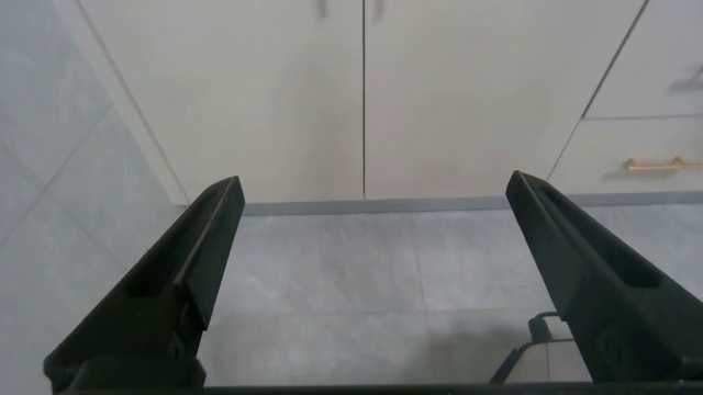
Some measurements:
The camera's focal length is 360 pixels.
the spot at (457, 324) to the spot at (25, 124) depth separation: 276 millimeters
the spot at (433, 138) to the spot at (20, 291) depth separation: 242 millimeters
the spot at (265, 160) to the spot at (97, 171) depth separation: 141 millimeters
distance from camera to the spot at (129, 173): 624 millimeters
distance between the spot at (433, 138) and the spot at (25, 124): 607 millimeters
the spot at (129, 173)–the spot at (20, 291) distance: 247 millimeters
